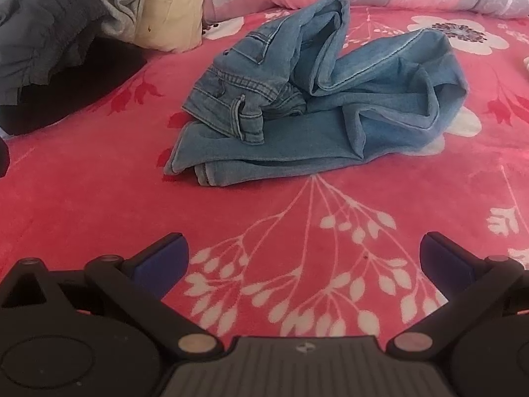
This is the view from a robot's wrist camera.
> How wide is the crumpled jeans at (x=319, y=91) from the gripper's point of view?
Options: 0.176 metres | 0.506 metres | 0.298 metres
0.176 metres
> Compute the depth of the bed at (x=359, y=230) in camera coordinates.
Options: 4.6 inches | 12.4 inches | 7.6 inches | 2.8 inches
12.4 inches
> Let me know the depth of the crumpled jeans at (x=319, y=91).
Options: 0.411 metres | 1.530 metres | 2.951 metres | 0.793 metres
0.411 metres
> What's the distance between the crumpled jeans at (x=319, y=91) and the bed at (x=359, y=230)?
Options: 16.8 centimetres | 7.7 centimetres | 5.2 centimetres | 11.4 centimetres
16.8 centimetres
